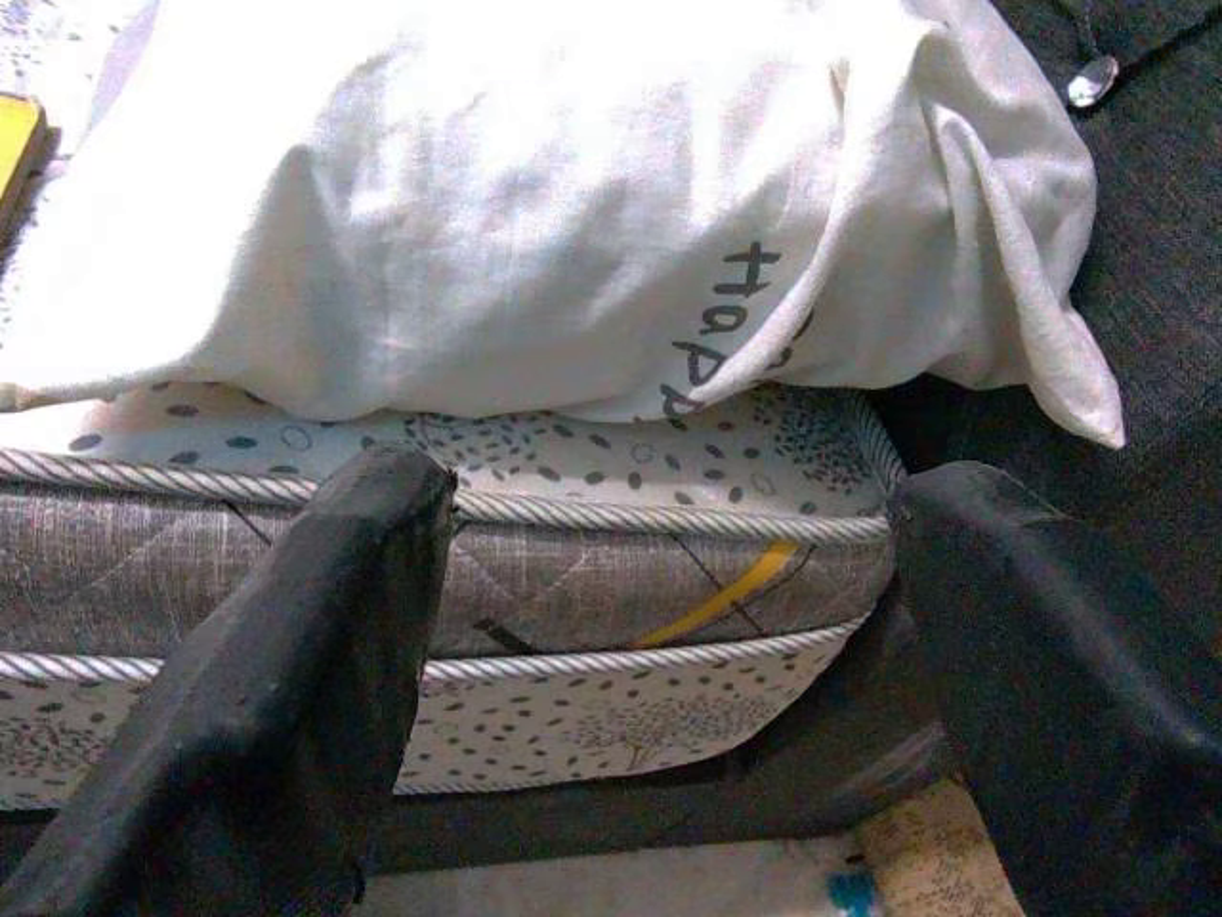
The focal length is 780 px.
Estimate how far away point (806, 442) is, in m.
0.35
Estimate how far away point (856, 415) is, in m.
0.37
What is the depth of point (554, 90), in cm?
22.4
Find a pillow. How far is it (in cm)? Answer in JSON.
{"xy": [575, 211], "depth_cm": 22.9}
